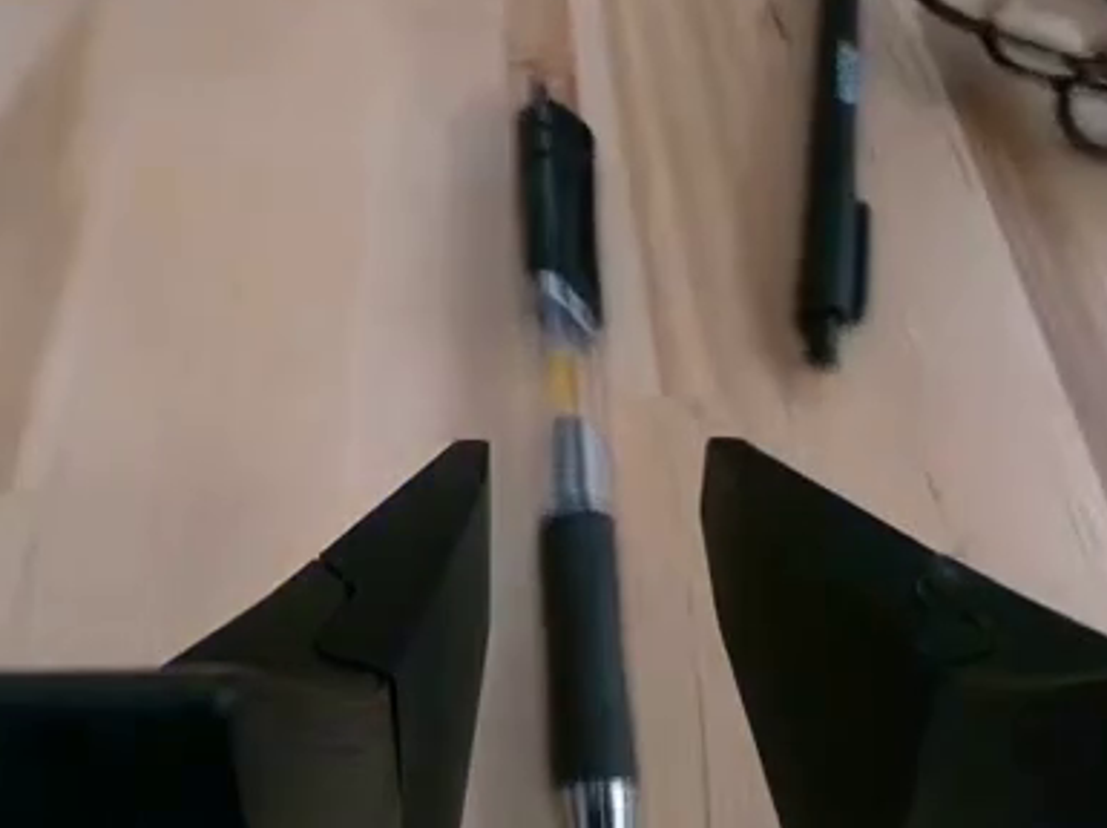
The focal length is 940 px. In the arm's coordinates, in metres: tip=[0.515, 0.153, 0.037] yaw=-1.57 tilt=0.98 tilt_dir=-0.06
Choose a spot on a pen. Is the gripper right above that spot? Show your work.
Pen: pixel (590, 694)
Where the gripper would land: (572, 576)
Offset right in the image ≈ 0.002 m
Offset up in the image ≈ -0.016 m
Image right, in the arm's axes = (cos(yaw), sin(yaw)) = (cos(-1.57), sin(-1.57)) = (0.001, -1.000)
Image up, in the arm's axes = (-sin(yaw), cos(yaw)) = (1.000, 0.001)
Move = offset right × image right + offset up × image up = 0.002 × (0.001, -1.000) + (-0.016) × (1.000, 0.001) = (-0.016, -0.002) m
New position = tip + move = (0.515, 0.153) + (-0.016, -0.002) = (0.499, 0.151) m
Length of the move = √((-0.016)² + (-0.002)²) = 0.016 m
Lined up (within 0.02 m)? 0.016 < 0.02, so yes
